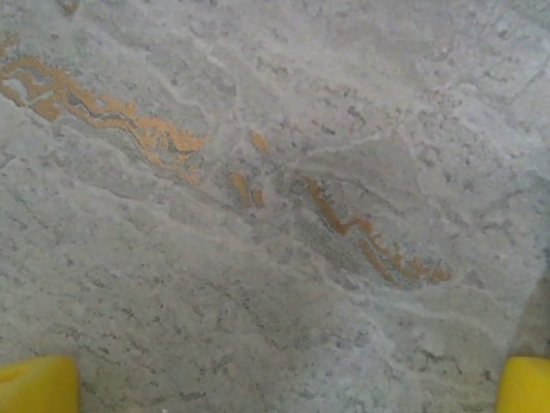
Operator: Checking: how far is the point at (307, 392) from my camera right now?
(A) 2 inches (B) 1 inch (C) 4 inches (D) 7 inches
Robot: C
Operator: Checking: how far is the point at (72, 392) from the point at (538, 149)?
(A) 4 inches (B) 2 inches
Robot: A
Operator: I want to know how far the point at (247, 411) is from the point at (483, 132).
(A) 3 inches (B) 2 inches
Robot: A
